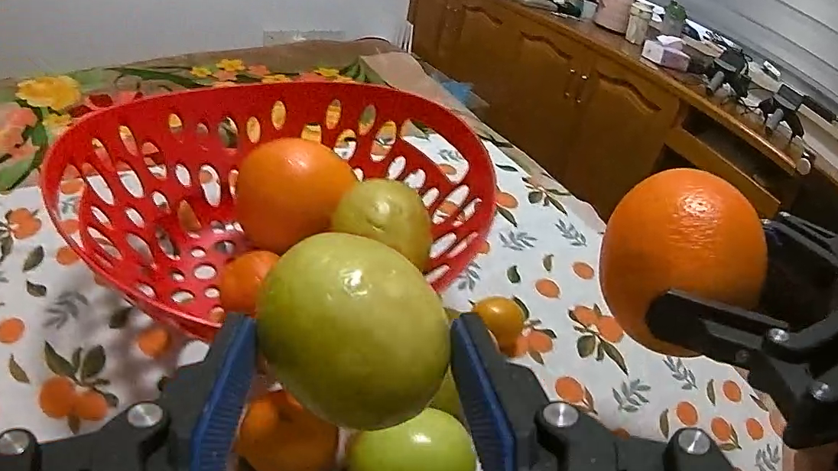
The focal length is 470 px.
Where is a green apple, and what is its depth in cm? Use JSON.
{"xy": [411, 467], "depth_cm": 16.9}
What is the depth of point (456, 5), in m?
1.973
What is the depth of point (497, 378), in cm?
8.9
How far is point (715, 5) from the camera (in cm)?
126.7
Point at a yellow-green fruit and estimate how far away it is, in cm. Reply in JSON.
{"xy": [354, 329], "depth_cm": 10.4}
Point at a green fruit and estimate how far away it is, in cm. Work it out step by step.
Position in the image: (384, 219)
Edges: (342, 196), (432, 237)
Size in pixels = √((432 - 342)² + (237 - 196)²) = 99 px
Physical size ≈ 5.3 cm
Depth = focal length · physical size / size in pixels = 470 · 5.3 / 99 = 25.2 cm
